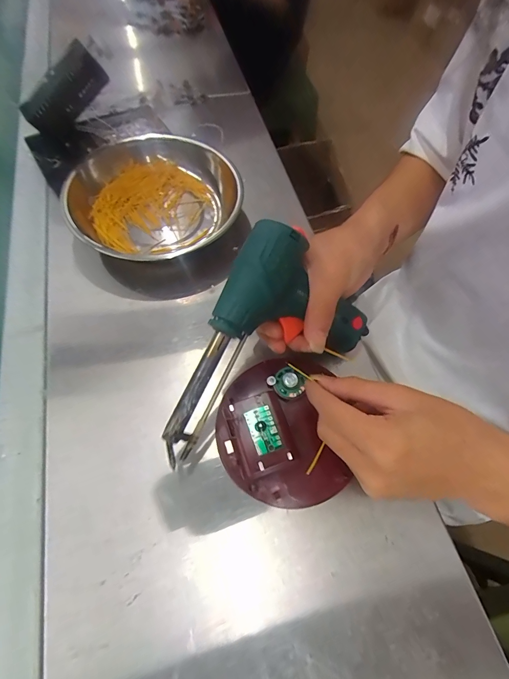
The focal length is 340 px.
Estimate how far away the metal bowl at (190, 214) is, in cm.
38.6
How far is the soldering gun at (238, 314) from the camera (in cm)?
27.7
